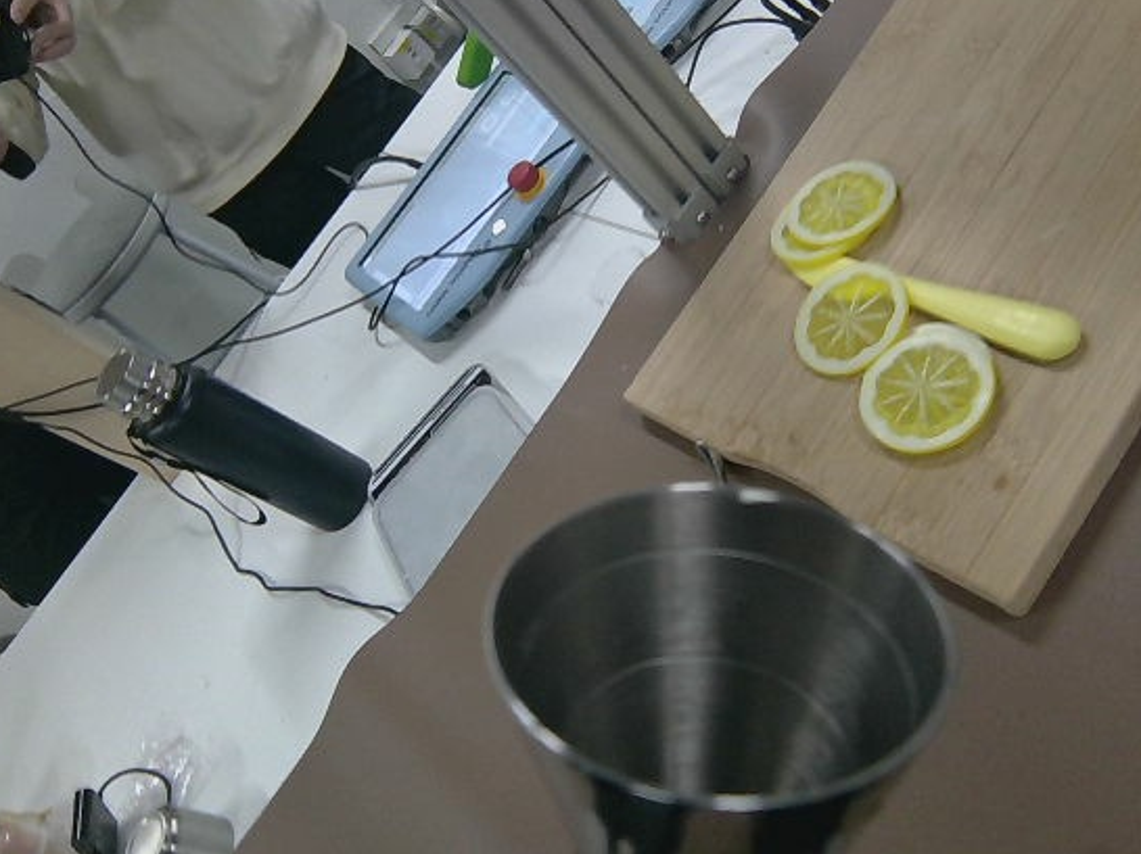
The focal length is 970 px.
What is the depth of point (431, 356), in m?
0.896
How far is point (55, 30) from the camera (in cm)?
113.7
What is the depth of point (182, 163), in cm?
134.9
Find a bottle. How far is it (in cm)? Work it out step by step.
Location: (197, 418)
Edges: (105, 370), (359, 506)
Apparent size = sqrt((359 - 105)**2 + (506 - 370)**2) = 288 px
True size ~ 22.6 cm
Depth = focal length * true size / apparent size = 970 * 22.6 / 288 = 76.1 cm
